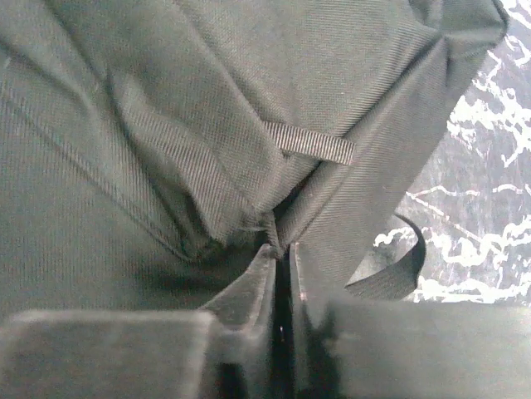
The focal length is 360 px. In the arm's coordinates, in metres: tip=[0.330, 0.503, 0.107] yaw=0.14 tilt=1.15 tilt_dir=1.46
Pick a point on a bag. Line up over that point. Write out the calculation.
Bag: pixel (177, 132)
Spot straight below the gripper: (219, 260)
Offset right in the picture ≈ -0.046 m
Offset up in the picture ≈ 0.041 m
Picture right, in the arm's axes = (cos(yaw), sin(yaw)) = (cos(0.14), sin(0.14)) = (0.990, 0.140)
Picture up, in the arm's axes = (-sin(yaw), cos(yaw)) = (-0.140, 0.990)
Move = offset right * picture right + offset up * picture up = -0.046 * (0.990, 0.140) + 0.041 * (-0.140, 0.990) = (-0.051, 0.034) m
Goal = tip + move = (0.330, 0.503) + (-0.051, 0.034) = (0.279, 0.537) m
Distance to move = sqrt((-0.051)^2 + 0.034^2) = 0.061 m
Already lined up (within 0.02 m)? 0.061 >= 0.02, so no
